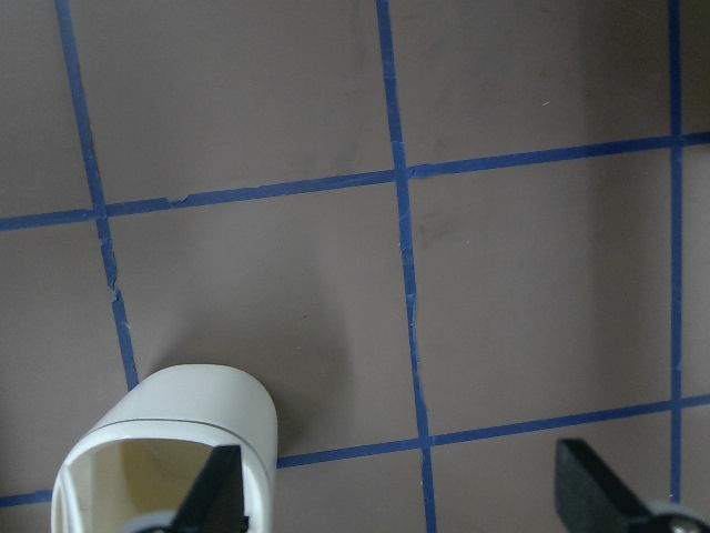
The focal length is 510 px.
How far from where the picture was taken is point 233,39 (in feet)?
1.293

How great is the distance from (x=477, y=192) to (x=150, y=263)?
0.276 metres

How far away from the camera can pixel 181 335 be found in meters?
0.430

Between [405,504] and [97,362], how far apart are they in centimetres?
30.0

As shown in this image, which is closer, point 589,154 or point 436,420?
point 589,154

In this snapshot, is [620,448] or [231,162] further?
[620,448]

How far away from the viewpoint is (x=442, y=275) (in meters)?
0.439

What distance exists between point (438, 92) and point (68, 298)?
13.51 inches

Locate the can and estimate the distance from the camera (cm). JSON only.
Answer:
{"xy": [183, 416], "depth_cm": 31.2}

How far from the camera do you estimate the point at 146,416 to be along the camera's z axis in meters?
0.309

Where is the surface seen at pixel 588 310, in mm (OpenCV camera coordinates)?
(201, 42, 454)

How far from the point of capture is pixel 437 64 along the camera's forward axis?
1.342 feet

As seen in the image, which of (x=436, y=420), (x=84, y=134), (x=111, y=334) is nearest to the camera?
(x=84, y=134)

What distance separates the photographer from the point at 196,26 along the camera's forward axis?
0.390 meters

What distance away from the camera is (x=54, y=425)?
433 mm

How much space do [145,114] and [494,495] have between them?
1.475 ft

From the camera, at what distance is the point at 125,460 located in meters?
0.406

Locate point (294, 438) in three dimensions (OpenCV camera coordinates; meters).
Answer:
(-0.059, 0.155, 0.454)
